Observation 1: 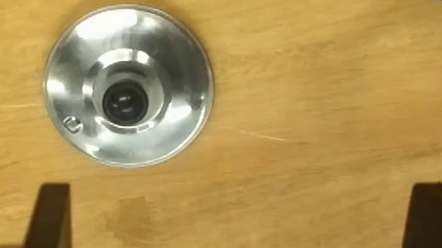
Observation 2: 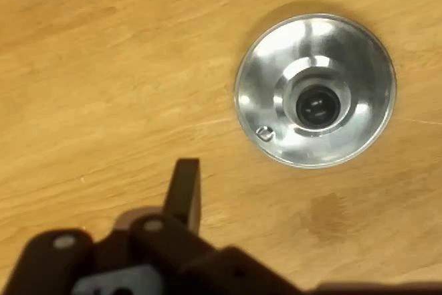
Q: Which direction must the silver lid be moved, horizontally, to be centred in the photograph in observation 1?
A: right
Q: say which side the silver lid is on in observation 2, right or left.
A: right
